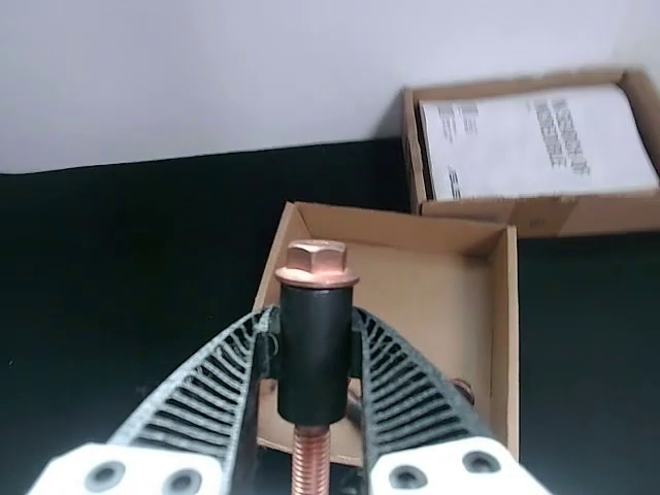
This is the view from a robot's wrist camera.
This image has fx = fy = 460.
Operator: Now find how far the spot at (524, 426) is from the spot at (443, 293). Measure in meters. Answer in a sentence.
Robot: I get 0.094m.
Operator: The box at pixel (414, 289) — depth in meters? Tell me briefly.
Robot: Estimated at 0.325m.
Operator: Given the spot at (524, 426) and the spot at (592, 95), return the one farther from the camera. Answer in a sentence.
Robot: The more distant is the spot at (592, 95).
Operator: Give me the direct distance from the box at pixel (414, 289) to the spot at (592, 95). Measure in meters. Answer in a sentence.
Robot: I'd say 0.205m.
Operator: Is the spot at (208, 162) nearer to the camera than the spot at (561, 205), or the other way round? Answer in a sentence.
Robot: The closer one is the spot at (561, 205).
